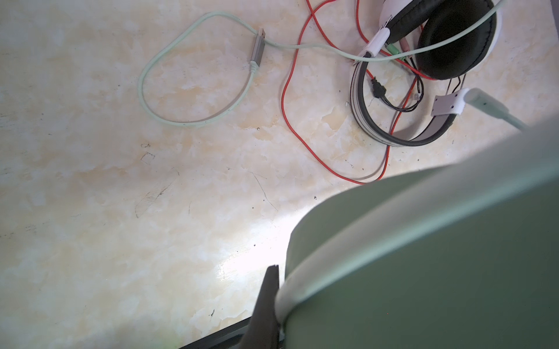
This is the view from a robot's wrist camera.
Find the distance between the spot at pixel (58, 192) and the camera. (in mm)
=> 224 millimeters.
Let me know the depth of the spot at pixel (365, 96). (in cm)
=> 31.2 centimeters.
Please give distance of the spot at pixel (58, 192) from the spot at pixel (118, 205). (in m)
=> 0.061 meters.
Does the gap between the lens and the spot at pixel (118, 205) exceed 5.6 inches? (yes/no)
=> Yes.
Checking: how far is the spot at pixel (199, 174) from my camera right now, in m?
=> 0.256 meters.
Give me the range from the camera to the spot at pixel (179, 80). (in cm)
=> 25.4 centimeters.
